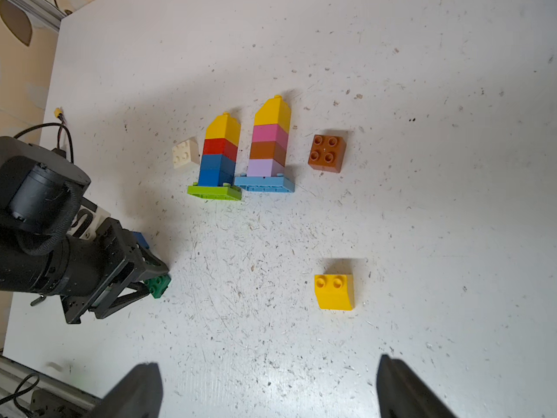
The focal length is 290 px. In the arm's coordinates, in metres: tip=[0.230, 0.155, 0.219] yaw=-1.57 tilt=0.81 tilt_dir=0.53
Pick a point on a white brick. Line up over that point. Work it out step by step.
White brick: at (185, 154)
Spot straight below the gripper: (367, 317)
Error right in the picture ≈ -0.223 m
Error up in the picture ≈ 0.190 m
Picture right, in the arm's axes = (cos(yaw), sin(yaw)) = (cos(-1.57), sin(-1.57)) = (0.001, -1.000)
Picture up, in the arm's axes = (-sin(yaw), cos(yaw)) = (1.000, 0.001)
Move = error right × picture right + error up × picture up = -0.223 × (0.001, -1.000) + 0.190 × (1.000, 0.001) = (0.190, 0.223) m
Target = tip + move = (0.230, 0.155) + (0.190, 0.223) = (0.420, 0.378) m
Length of the move = √(0.190² + 0.223²) = 0.293 m
Already lined up (within 0.02 m)? 0.293 ≥ 0.02, so no
